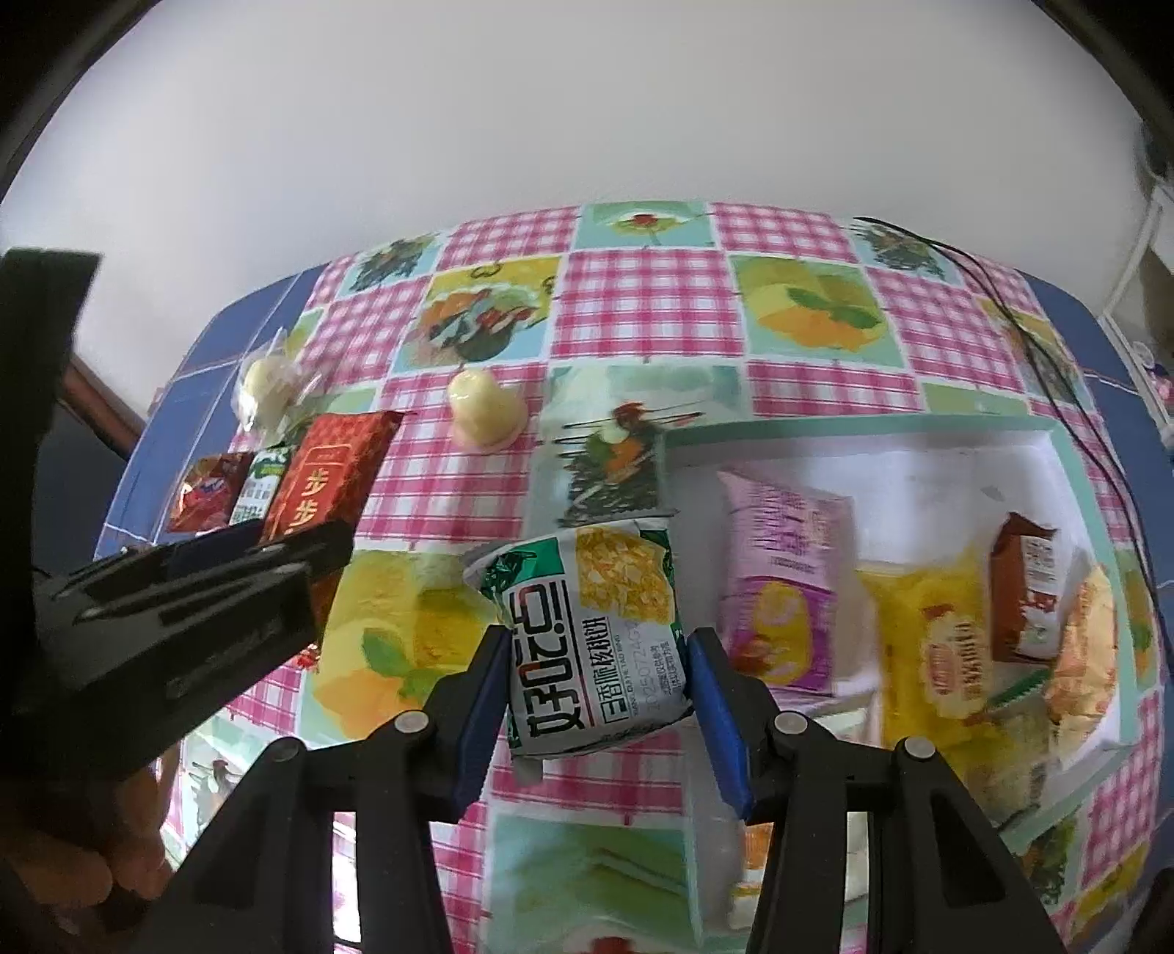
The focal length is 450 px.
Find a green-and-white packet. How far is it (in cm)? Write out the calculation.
Location: (595, 646)
Endpoints: (567, 530), (604, 747)
Apparent span = √((604 - 567)² + (747 - 530)²) = 220 px
Physical span ≈ 5.9 cm
Distance from the camera = focal length · physical span / apparent span = 450 · 5.9 / 220 = 12.1 cm
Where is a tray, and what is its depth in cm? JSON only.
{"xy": [881, 441], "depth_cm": 20.9}
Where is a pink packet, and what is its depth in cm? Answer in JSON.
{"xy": [789, 580], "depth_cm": 15.6}
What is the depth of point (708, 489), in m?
0.22
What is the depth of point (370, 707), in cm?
19.6
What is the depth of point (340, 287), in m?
0.37
